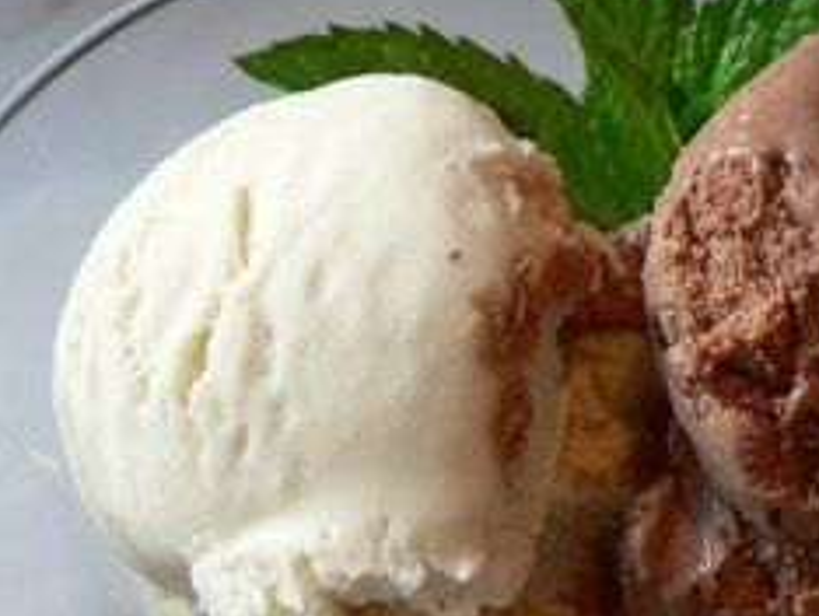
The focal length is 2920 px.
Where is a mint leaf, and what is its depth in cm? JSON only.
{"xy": [467, 75], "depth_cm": 28.5}
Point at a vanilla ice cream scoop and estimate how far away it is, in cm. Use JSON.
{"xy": [327, 362], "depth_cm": 24.7}
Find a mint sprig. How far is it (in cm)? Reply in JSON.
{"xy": [666, 29], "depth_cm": 28.4}
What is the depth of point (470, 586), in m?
0.25
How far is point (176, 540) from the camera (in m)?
0.25
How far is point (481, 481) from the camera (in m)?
0.25
